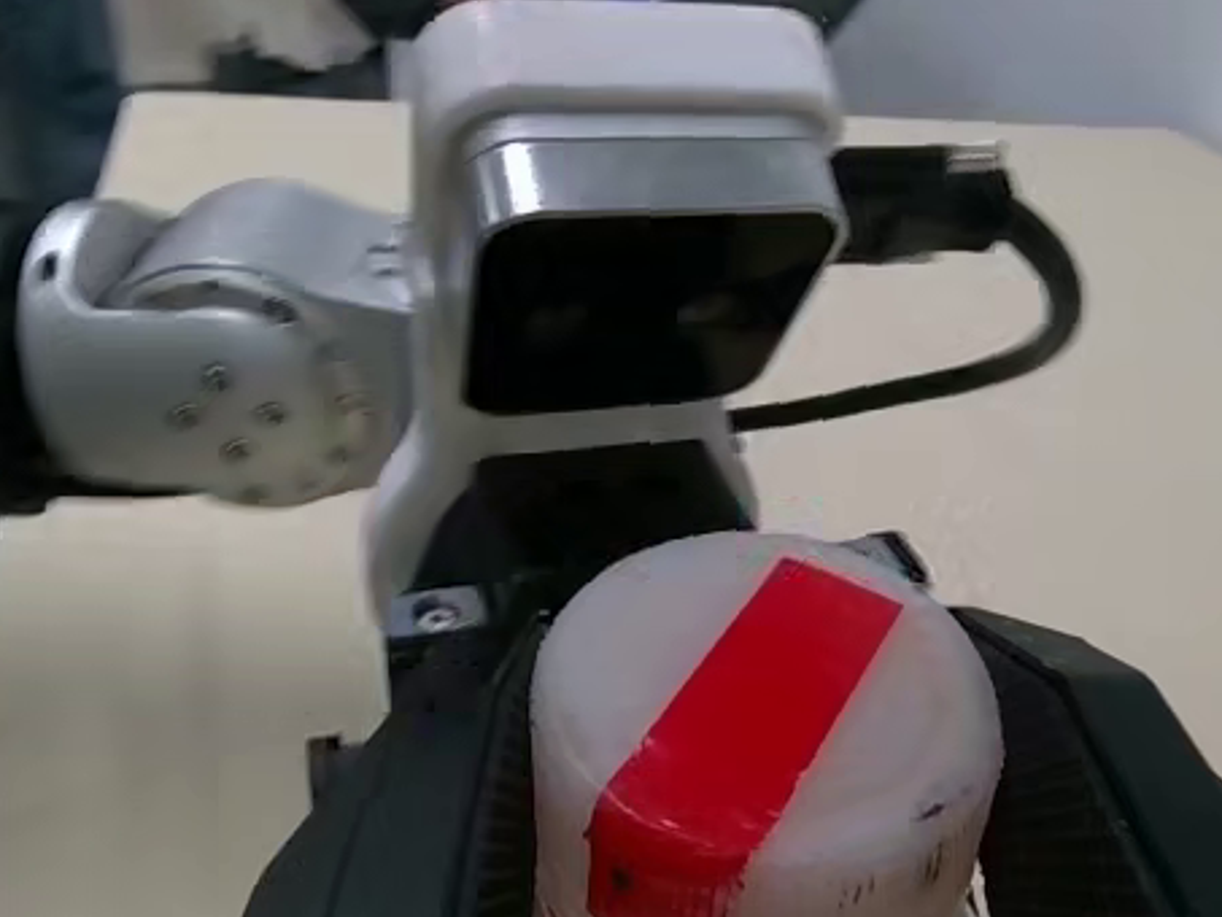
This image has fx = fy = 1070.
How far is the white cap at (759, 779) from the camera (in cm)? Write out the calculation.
Real size ≈ 3.5 cm
Edges: (538, 779), (996, 779)
Apparent size = 996 - 538 = 458 px
Distance = focal length × real size / apparent size = 1070 × 3.5 / 458 = 8.2 cm
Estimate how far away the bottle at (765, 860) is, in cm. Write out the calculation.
Real size ≈ 3.3 cm
Edges: (540, 860), (972, 860)
Apparent size = 972 - 540 = 432 px
Distance = focal length × real size / apparent size = 1070 × 3.3 / 432 = 8.2 cm
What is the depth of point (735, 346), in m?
0.138
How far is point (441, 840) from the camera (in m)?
0.069
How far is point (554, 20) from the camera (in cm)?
11.3
